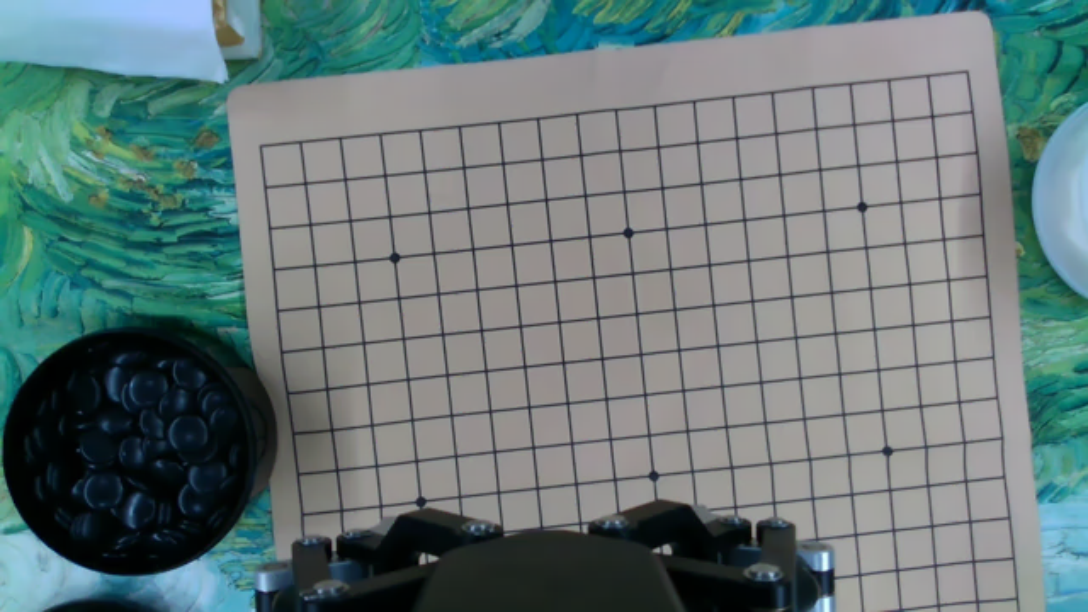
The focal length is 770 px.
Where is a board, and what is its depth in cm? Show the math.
Location: (633, 264)
Opposite edges: (262, 380), (1017, 310)
Apparent size = √((1017 - 262)² + (380 - 310)²) = 758 px
Real size ≈ 44.0 cm
Depth = focal length × real size / apparent size = 770 × 44.0 / 758 = 44.7 cm
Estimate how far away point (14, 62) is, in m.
0.416
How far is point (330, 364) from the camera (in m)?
0.445
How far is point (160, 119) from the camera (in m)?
0.442
